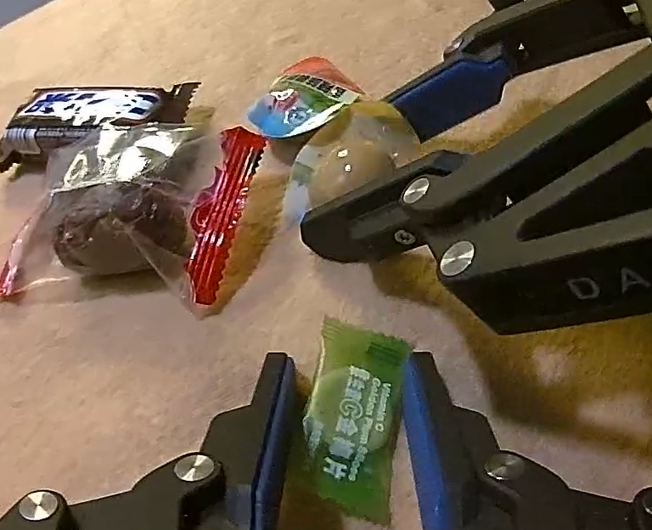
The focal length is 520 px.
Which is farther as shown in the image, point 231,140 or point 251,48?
point 251,48

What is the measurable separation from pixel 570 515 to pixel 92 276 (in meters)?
0.141

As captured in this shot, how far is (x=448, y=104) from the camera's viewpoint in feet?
0.477

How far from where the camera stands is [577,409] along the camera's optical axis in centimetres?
12.2

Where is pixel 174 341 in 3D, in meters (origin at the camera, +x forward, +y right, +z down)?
(0.138, -0.041, 0.021)

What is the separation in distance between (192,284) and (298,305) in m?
0.030

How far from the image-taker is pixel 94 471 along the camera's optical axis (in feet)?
0.387

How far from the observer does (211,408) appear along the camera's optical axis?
128 mm

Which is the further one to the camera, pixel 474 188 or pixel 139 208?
pixel 139 208

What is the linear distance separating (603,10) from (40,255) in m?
0.179

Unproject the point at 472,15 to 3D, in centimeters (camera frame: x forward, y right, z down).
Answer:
(21.9, 6.8, -11.7)

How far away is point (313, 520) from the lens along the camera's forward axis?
4.37 inches

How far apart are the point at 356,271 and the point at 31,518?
0.106m

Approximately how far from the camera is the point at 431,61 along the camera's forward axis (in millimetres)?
199

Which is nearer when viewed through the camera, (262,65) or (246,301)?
(246,301)

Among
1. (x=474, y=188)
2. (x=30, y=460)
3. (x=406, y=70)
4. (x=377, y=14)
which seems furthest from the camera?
(x=377, y=14)

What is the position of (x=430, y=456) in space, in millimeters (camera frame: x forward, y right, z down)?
(86, 18, 34)

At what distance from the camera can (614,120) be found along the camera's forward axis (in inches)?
2.94

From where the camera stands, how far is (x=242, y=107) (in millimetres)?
189

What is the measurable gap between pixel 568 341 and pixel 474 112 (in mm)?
71

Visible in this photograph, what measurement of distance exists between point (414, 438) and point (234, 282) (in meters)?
0.071

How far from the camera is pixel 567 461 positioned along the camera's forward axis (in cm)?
11.5

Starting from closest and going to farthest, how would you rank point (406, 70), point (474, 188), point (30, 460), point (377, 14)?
point (474, 188) → point (30, 460) → point (406, 70) → point (377, 14)
